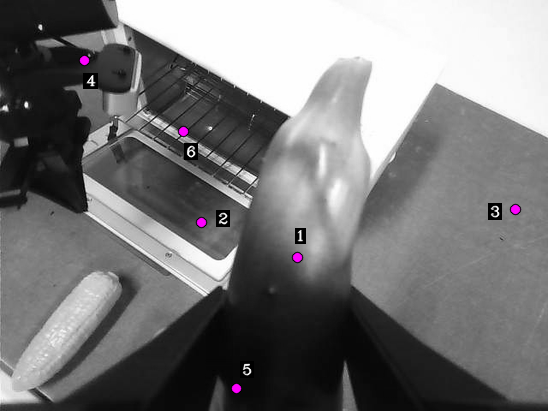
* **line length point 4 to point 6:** 30.4 centimetres
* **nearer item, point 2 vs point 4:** point 4
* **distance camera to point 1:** 8.5 centimetres
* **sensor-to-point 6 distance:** 58.5 centimetres
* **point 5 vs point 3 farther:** point 3
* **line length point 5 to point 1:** 3.7 centimetres
